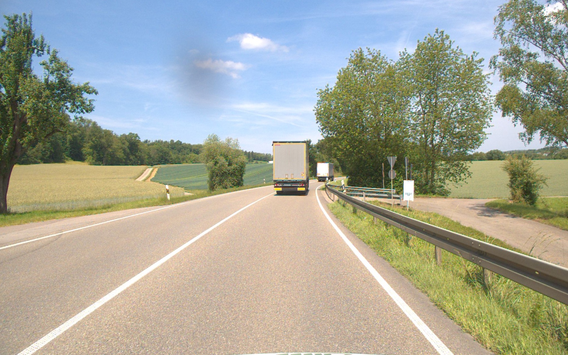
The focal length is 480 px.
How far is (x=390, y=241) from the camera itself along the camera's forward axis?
34.6 feet

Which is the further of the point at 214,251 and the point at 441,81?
the point at 441,81

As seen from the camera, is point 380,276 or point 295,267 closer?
point 380,276

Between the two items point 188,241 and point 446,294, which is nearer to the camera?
point 446,294

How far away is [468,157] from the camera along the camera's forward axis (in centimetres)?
4983

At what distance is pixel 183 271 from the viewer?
307 inches

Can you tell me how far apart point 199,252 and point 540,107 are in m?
25.1

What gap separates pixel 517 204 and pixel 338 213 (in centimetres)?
2020

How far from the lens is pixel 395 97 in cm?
5181

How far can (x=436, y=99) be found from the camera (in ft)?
150

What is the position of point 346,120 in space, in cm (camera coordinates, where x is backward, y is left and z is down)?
(-4649, -603, -522)

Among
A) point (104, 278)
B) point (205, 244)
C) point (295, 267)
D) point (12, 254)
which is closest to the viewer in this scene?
point (104, 278)

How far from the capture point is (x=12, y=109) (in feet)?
95.7

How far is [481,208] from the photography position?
108 feet

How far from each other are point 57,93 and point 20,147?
17.5 feet

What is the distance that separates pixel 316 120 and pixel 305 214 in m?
33.7

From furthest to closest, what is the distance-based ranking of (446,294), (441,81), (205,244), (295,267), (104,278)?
1. (441,81)
2. (205,244)
3. (295,267)
4. (104,278)
5. (446,294)

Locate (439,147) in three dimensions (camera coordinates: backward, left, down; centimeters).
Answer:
(-4603, -1482, -272)

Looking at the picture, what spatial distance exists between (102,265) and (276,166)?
28.1 meters

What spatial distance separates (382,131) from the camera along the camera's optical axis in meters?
47.8

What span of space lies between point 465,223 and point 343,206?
899cm

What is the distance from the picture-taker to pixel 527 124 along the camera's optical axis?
26.5 m

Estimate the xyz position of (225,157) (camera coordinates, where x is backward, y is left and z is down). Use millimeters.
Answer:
(-76345, 9315, -3002)
